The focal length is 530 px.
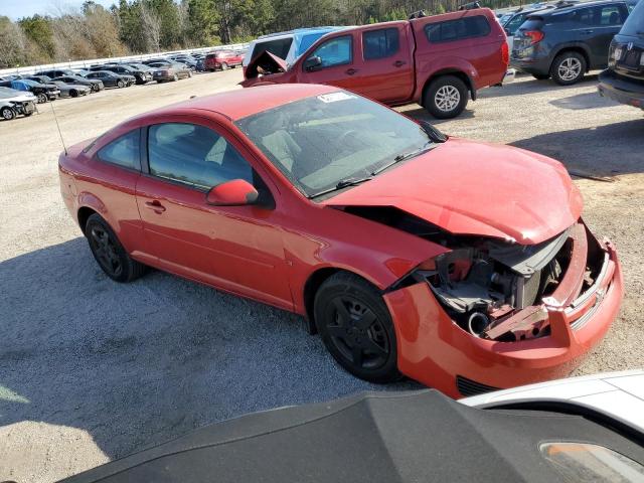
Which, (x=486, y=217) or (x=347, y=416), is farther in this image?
(x=486, y=217)

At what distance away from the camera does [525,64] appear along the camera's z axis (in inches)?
478

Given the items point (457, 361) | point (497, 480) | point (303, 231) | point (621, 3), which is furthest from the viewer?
point (621, 3)

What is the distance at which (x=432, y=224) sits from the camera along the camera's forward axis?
9.48ft

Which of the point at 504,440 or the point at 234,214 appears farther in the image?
the point at 234,214

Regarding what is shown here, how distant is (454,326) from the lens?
2.65 metres

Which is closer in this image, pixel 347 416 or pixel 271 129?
pixel 347 416

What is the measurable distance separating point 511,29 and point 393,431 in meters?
19.2

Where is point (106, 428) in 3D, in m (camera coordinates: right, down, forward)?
(-1.31, 1.13, 3.24)

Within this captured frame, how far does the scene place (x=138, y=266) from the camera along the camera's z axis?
196 inches

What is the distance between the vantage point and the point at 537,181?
10.8ft

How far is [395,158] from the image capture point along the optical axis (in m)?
3.74

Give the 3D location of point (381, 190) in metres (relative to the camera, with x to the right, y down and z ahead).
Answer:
(0.35, -0.30, 3.13)

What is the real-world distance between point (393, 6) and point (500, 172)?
78.6 meters

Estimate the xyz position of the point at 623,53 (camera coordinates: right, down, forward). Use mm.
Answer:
(3954, -2462, 7008)

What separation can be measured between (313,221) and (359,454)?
184 cm

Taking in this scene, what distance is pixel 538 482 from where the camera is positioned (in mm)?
1309

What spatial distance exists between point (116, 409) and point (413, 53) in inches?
340

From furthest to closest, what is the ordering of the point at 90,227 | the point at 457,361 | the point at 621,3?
1. the point at 621,3
2. the point at 90,227
3. the point at 457,361

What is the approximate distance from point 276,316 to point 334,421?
101 inches

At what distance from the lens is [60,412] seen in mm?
3467

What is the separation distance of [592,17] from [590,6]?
0.26 metres

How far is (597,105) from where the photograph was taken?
968 cm
